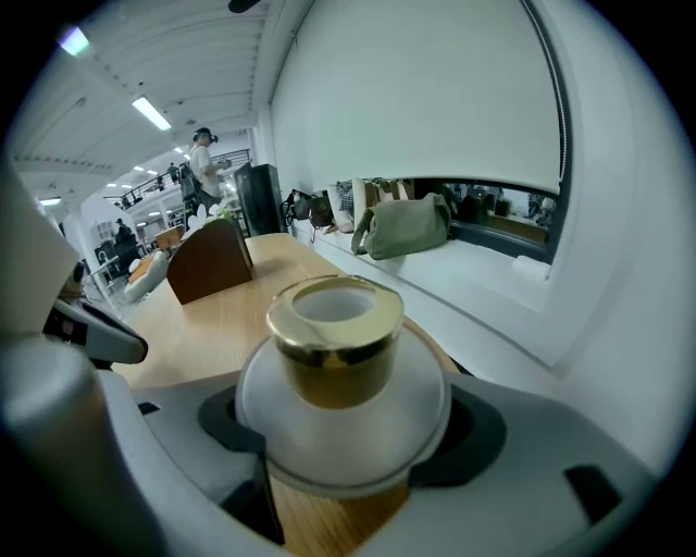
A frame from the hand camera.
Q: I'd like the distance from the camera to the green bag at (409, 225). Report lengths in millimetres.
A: 471 millimetres
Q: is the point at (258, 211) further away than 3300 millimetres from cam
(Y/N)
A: N
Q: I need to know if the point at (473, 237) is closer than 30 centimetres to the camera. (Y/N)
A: N
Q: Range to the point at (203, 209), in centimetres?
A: 22.3 centimetres
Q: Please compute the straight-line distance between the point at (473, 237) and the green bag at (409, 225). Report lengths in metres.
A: 0.320 metres
